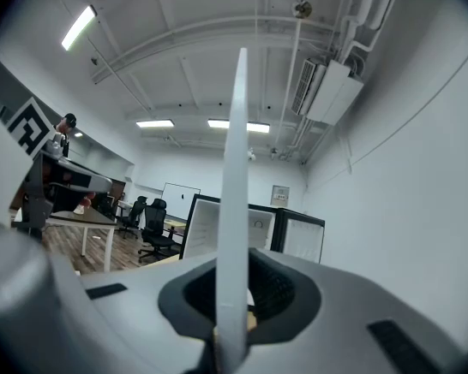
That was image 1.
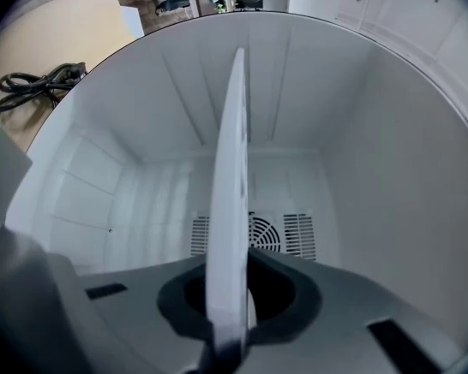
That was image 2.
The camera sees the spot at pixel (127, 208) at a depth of 0.2 meters.
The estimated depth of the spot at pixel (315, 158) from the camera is 0.2 meters.
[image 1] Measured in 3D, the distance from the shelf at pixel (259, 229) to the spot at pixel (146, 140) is 5.0 meters.
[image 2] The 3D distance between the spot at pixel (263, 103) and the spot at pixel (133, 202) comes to 0.3 meters.
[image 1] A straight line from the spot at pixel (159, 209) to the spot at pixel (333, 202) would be 3.3 meters long.
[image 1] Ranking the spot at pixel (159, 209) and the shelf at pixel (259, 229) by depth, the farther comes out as the spot at pixel (159, 209).
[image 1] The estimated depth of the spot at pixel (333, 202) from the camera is 1.8 meters.
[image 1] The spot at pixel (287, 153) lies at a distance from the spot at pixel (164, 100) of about 3.4 meters.
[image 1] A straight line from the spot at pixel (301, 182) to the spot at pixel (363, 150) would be 2.1 meters long.
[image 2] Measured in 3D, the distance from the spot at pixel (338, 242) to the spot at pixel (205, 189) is 0.2 meters.
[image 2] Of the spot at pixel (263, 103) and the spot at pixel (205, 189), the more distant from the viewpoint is the spot at pixel (205, 189).
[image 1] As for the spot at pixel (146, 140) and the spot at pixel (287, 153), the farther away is the spot at pixel (146, 140).
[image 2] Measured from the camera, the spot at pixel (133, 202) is 0.2 meters away.
